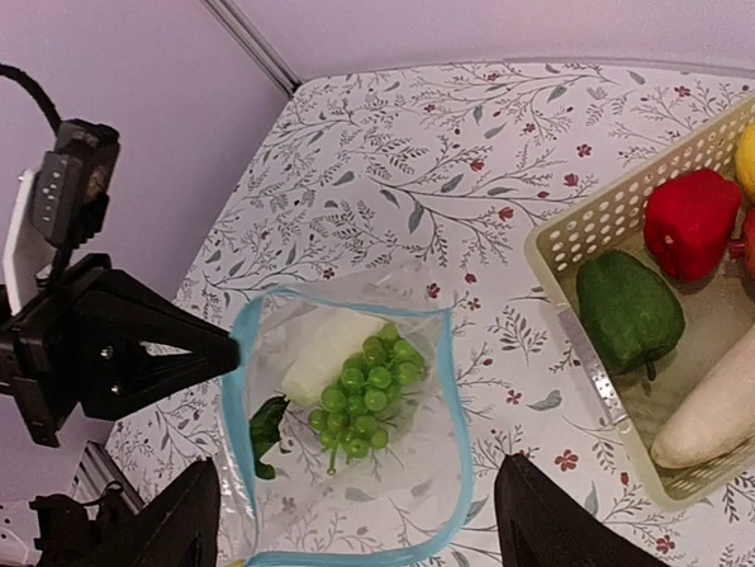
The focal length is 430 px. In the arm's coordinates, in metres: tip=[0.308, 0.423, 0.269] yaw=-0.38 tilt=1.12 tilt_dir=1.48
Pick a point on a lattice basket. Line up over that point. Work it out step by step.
Lattice basket: at (720, 310)
Going straight down, the gripper lands at: (528, 491)
Offset right in the picture: about 0.183 m
Offset up in the picture: about 0.096 m
Picture right, in the arm's axes = (cos(yaw), sin(yaw)) = (cos(-0.38), sin(-0.38)) = (0.929, -0.371)
Picture up, in the arm's axes = (-sin(yaw), cos(yaw)) = (0.371, 0.929)
Move = offset right * picture right + offset up * picture up = 0.183 * (0.929, -0.371) + 0.096 * (0.371, 0.929) = (0.206, 0.021) m
Goal = tip + move = (0.308, 0.423) + (0.206, 0.021) = (0.514, 0.444) m
Distance to move = sqrt(0.206^2 + 0.021^2) = 0.207 m
Lined up before moving (within 0.02 m)? 0.207 >= 0.02, so no
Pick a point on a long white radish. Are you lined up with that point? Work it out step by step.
Long white radish: at (713, 420)
Going straight down, the gripper lands at: (528, 491)
Offset right in the picture: about 0.135 m
Offset up in the picture: about 0.012 m
Picture right, in the arm's axes = (cos(yaw), sin(yaw)) = (cos(-0.38), sin(-0.38)) = (0.929, -0.371)
Picture up, in the arm's axes = (-sin(yaw), cos(yaw)) = (0.371, 0.929)
Move = offset right * picture right + offset up * picture up = 0.135 * (0.929, -0.371) + 0.012 * (0.371, 0.929) = (0.130, -0.039) m
Goal = tip + move = (0.308, 0.423) + (0.130, -0.039) = (0.438, 0.384) m
Distance to move = sqrt(0.130^2 + (-0.039)^2) = 0.136 m
Lined up (within 0.02 m)? 0.136 >= 0.02, so no
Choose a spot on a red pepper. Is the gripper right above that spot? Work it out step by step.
Red pepper: at (692, 211)
Going straight down, the gripper lands at: (528, 491)
Offset right in the picture: about 0.170 m
Offset up in the picture: about 0.151 m
Picture right, in the arm's axes = (cos(yaw), sin(yaw)) = (cos(-0.38), sin(-0.38)) = (0.929, -0.371)
Picture up, in the arm's axes = (-sin(yaw), cos(yaw)) = (0.371, 0.929)
Move = offset right * picture right + offset up * picture up = 0.170 * (0.929, -0.371) + 0.151 * (0.371, 0.929) = (0.214, 0.077) m
Goal = tip + move = (0.308, 0.423) + (0.214, 0.077) = (0.522, 0.500) m
Distance to move = sqrt(0.214^2 + 0.077^2) = 0.227 m
Lined up (within 0.02 m)? 0.227 >= 0.02, so no
